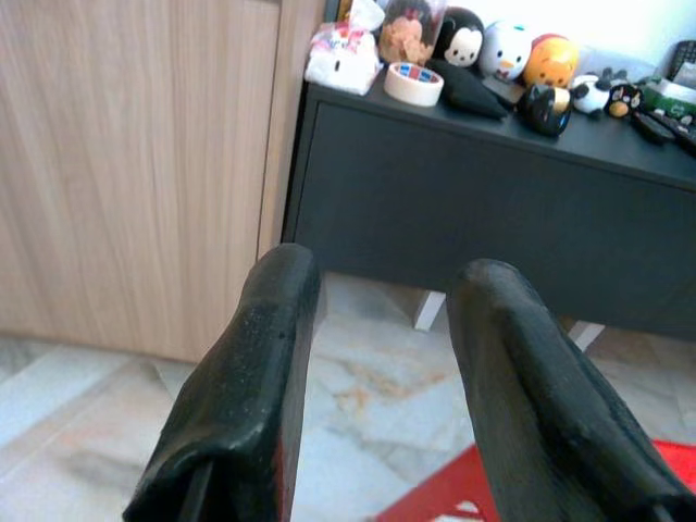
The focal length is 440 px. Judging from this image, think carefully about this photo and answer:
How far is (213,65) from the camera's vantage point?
0.457 meters

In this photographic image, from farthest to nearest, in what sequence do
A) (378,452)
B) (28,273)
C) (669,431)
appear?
(669,431) → (378,452) → (28,273)

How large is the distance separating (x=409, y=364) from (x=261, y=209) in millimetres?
598

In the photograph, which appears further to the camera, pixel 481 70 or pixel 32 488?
pixel 481 70

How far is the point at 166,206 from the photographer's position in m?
0.577

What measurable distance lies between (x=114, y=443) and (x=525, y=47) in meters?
1.067

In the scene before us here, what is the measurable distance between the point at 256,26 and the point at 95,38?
0.553ft

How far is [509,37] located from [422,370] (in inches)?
28.66

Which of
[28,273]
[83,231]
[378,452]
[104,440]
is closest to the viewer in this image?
[83,231]

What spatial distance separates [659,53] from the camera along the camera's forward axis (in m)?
0.973

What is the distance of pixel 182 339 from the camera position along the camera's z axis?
758 mm

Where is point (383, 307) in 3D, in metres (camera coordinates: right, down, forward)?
(0.089, 0.127, 1.140)

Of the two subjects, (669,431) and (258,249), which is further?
(669,431)

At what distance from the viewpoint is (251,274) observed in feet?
0.298

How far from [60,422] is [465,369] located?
0.882 meters

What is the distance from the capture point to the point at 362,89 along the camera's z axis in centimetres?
64.7

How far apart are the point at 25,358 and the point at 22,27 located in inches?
25.07

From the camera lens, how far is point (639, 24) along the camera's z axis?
0.937 m

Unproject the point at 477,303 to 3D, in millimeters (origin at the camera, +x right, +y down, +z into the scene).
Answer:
(26, 9, 87)

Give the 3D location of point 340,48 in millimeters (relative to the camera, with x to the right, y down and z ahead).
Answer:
(-11, -295, 616)

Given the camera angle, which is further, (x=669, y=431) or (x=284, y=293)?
(x=669, y=431)

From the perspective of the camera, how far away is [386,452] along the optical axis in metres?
0.841

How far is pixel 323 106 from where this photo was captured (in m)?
0.648
